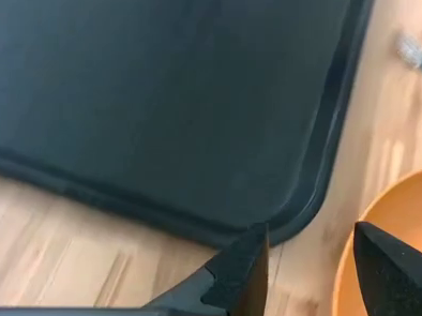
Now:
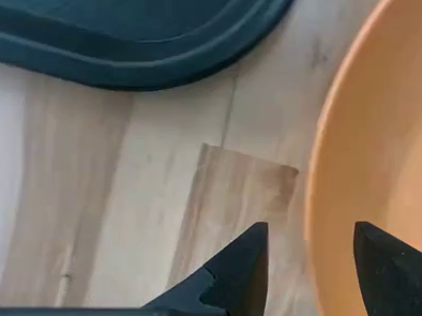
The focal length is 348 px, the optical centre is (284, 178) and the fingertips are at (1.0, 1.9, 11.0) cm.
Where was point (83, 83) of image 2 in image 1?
[198, 242]
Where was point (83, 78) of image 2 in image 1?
[198, 239]
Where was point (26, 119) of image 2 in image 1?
[158, 266]
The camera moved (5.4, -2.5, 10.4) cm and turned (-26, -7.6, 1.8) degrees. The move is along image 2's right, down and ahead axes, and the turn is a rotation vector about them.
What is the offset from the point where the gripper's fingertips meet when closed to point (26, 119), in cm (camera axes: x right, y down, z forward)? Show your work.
Match in image 1: (158, 266)
Lens distortion: small
Without the rotation = (158, 266) rotated by (26, 7.6, -1.8) degrees = (210, 108)
Disparity in x = 210 − 26 = 184 px
Pixels from centre = 210 − 284 = -74 px
Depth = (focal length × move right − pixels from centre × move ahead) ÷ disparity = (348 × 5.4 − (-74) × 10.4) ÷ 184 = (1879.2 − (-769.6)) ÷ 184 = 2648.8 ÷ 184 = 14.4 cm
Right of the camera = (x − centre x) × depth ÷ focal length = (26 − 284) × 14.4 ÷ 348 = -10.7 cm
Down from the camera = (y − centre y) × depth ÷ focal length = (119 − 178) × 14.4 ÷ 348 = -2.4 cm
From the fingertips = (right, down, depth) − fingertips = (-10.7, -2.4, 14.4) − (1.0, 1.9, 11.0) = (-11.7, -4.3, 3.4) cm
If I closed now, would that point be between the fingertips? no
